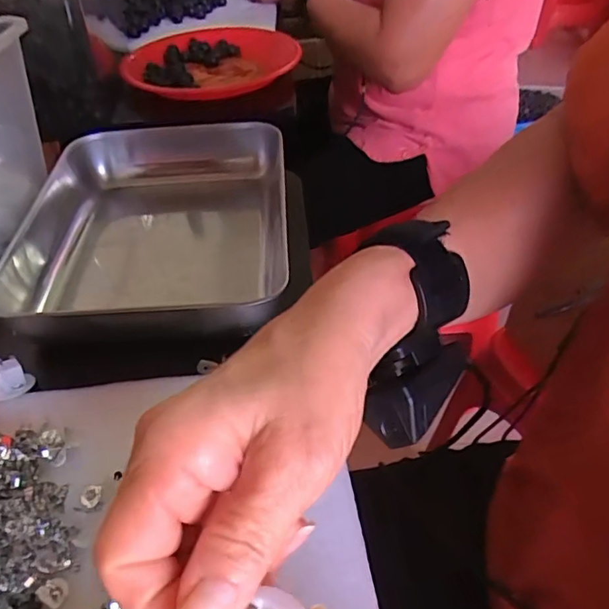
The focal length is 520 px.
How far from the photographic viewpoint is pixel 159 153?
496 mm

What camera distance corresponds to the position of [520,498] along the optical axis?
0.333 metres

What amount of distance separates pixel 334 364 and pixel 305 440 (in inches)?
1.19

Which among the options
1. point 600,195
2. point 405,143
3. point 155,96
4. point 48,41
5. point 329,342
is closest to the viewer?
point 329,342

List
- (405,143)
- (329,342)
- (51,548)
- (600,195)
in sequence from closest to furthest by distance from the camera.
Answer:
(329,342)
(51,548)
(600,195)
(405,143)

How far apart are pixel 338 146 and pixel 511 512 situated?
2.509 ft

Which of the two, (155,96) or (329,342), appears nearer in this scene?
(329,342)

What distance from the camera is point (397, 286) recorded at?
0.214 metres

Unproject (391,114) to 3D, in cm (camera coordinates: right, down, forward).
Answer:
(14.8, -32.2, 92.4)

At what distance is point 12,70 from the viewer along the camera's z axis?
0.446 meters

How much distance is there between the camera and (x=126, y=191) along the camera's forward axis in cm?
51.5

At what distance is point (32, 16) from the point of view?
1.874ft

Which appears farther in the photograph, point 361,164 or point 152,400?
point 361,164

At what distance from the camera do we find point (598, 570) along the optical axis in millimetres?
253

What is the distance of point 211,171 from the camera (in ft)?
1.647

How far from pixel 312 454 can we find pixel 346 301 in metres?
0.065

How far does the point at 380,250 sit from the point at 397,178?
35.84 inches

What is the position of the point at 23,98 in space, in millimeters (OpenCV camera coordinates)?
(-253, -184, 472)

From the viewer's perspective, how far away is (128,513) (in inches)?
5.74

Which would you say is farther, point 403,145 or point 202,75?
point 403,145

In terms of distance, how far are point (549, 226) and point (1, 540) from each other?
315 mm

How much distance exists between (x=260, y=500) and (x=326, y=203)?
35.73 inches

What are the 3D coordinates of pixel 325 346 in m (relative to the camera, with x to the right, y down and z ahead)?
(0.007, 0.015, 0.178)
